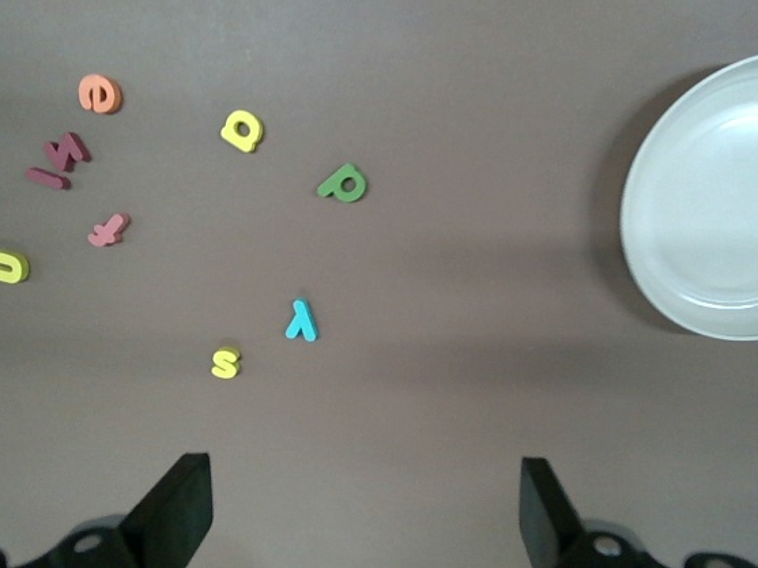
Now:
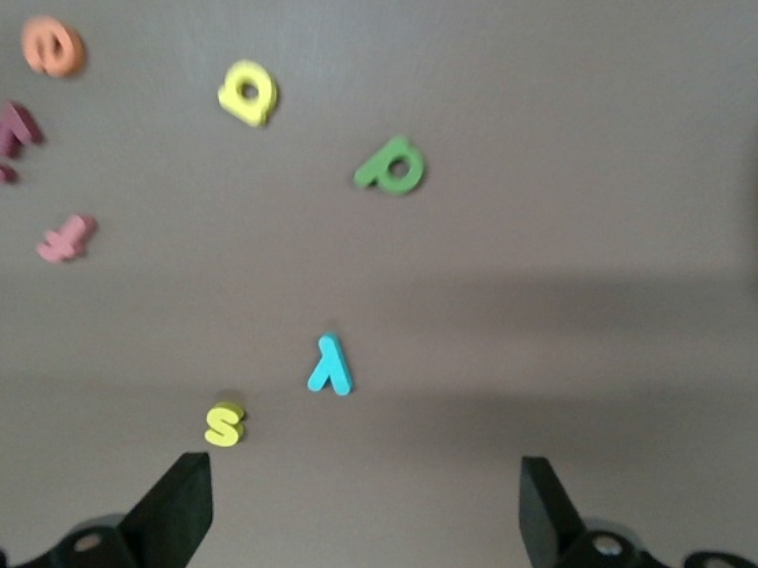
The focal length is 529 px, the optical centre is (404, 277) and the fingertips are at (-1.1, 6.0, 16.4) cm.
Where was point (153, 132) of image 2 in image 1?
[172, 156]
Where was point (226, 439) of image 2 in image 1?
[227, 373]
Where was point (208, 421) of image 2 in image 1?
[214, 360]
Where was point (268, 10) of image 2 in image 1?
[256, 74]
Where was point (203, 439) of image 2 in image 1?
[210, 373]
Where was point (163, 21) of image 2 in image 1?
[181, 78]
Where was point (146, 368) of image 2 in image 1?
[167, 322]
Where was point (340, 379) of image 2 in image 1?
[308, 330]
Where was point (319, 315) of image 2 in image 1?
[292, 284]
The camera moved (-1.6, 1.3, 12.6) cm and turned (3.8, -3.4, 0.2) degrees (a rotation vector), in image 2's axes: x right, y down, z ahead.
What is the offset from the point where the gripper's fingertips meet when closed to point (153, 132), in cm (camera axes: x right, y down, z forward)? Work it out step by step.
Same point in image 1: (172, 156)
Lens distortion: small
Corrected for the turn = (172, 156) rotated by (-3.8, 3.4, -0.2) degrees = (211, 196)
Parallax in y = 196 - 132 = 64 px
Pixels from centre = 196 - 277 = -81 px
Depth = (focal length * move down - pixels from centre * move ahead) / parallax = (529 * 1.3 - (-81) * 12.6) / 64 = (687.7 - (-1020.6)) / 64 = 1708.3 / 64 = 26.7 cm
Right of the camera ~ -12.8 cm
Down from the camera ~ -7.4 cm
From the fingertips = (right, down, depth) - fingertips = (-12.8, -7.4, 26.7) - (-1.1, 6.0, 16.4) = (-11.7, -13.4, 10.3) cm
Is that point where the fingertips would close? no
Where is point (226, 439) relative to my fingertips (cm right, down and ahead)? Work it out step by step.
Same point in image 1: (227, 373)
Lens distortion: small
Corrected for the turn = (227, 373) rotated by (-3.8, 3.4, -0.2) degrees = (259, 408)
Parallax in x = 259 - 226 = 33 px
Pixels from centre = 259 - 404 = -145 px
Depth = (focal length * move right - pixels from centre * move ahead) / parallax = (529 * (-1.6) - (-145) * 12.6) / 33 = (-846.4 - (-1827)) / 33 = 980.6 / 33 = 29.7 cm
Right of the camera = (x - centre x) * depth / focal length = (226 - 404) * 29.7 / 529 = -10.0 cm
Down from the camera = (y - centre y) * depth / focal length = (439 - 277) * 29.7 / 529 = 9.1 cm
From the fingertips = (right, down, depth) - fingertips = (-10.0, 9.1, 29.7) - (-1.1, 6.0, 16.4) = (-8.9, 3.1, 13.3) cm
Is that point where the fingertips would close? no
